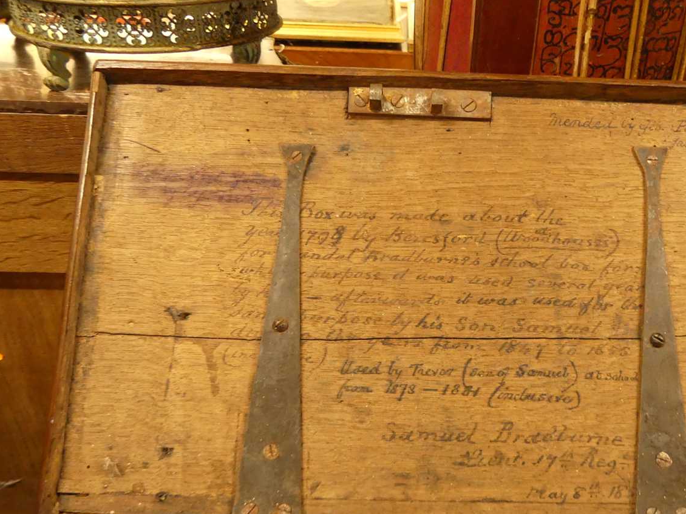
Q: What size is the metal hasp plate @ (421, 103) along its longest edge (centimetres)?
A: 10.0cm
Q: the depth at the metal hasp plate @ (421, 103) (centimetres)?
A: 60.1cm
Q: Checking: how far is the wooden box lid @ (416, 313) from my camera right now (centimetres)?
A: 57.7cm
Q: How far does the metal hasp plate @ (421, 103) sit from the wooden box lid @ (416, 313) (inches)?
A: 5.8in
